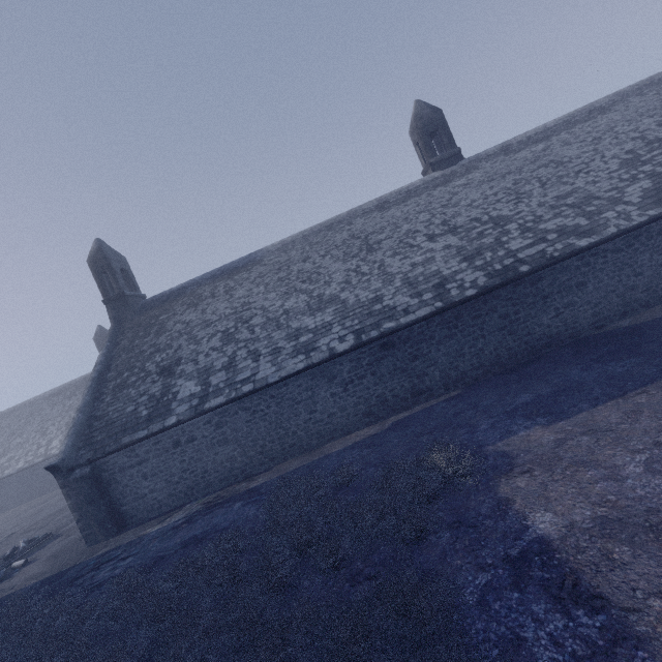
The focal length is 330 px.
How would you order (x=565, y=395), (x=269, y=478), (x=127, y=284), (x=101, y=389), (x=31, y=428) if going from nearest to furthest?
(x=565, y=395) < (x=269, y=478) < (x=101, y=389) < (x=127, y=284) < (x=31, y=428)

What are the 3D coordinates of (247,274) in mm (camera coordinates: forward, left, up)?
(16875, 4245, 2874)

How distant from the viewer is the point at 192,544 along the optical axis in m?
8.78

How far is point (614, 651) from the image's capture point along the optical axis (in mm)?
3172

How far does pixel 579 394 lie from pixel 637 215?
26.2ft

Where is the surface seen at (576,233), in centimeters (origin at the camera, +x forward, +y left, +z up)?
(1179, -875, 348)

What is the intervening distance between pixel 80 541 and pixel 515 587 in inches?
618

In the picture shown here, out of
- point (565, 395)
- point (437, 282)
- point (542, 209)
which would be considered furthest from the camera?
point (542, 209)

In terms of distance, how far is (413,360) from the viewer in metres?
11.7

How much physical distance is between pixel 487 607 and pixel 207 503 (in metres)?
9.75

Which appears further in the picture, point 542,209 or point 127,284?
point 127,284

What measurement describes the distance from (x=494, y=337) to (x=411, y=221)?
6998mm

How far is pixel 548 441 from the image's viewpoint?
6715mm

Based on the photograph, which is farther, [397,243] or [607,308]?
[397,243]

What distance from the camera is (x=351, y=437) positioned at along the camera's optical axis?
1155 centimetres

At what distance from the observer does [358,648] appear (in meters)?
3.90

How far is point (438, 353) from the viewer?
11680 millimetres

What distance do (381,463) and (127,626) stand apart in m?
5.78

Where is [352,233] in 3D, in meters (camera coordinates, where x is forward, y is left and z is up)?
(16.56, -1.06, 4.89)

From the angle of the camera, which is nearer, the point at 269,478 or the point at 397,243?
the point at 269,478

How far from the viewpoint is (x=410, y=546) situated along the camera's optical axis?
5.54 metres

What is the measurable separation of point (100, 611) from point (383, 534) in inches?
245

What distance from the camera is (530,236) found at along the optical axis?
40.7 feet
